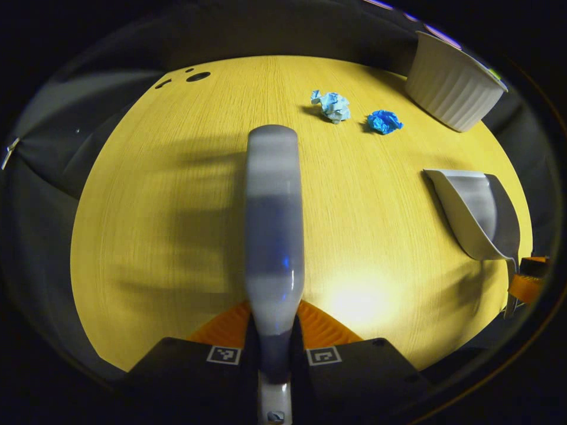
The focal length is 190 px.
the yellow desktop at (163,195) camera range (cm) = 16.8
measured depth of the spot at pixel (178,298) (cm) = 13.5
the spot at pixel (139,152) observed depth (cm) = 18.7
depth offset the spot at pixel (346,276) relative to the spot at pixel (352,346) (cm) = 8.8
the spot at pixel (367,307)/the spot at pixel (407,121) closer to camera = spot at pixel (367,307)
the spot at pixel (342,296) depth estimate (cm) = 14.5
